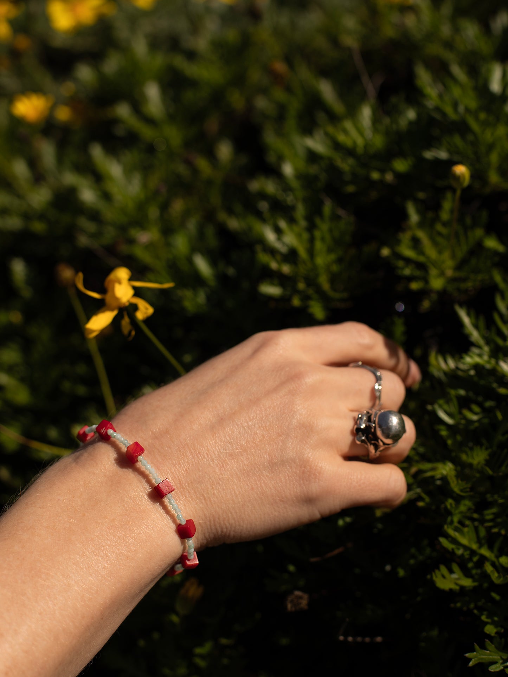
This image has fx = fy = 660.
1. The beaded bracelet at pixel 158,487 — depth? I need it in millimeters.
219
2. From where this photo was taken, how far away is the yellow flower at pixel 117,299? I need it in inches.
9.6
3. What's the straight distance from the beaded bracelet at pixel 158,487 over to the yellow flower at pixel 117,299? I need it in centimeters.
7.0
